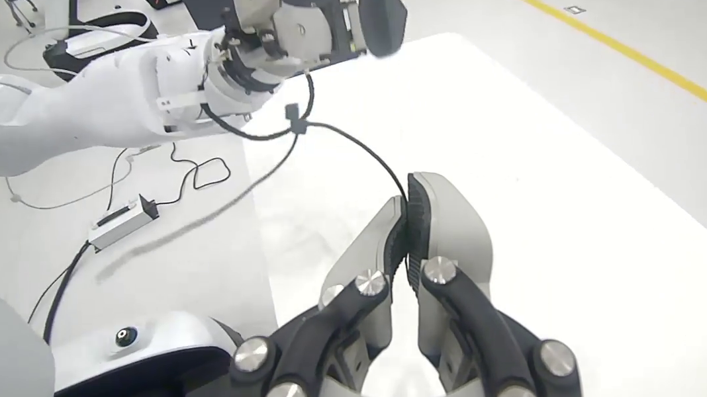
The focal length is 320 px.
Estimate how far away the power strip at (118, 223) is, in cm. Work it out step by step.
True size: about 36.3 cm
Edges: (87, 242), (155, 202)
Apparent size = sqrt((155 - 87)^2 + (242 - 202)^2) = 79 px
Distance from the camera = focal length * true size / apparent size = 320 * 36.3 / 79 = 147.0 cm
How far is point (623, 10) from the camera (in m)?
2.477
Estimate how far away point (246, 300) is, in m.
1.141
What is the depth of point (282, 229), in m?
0.499
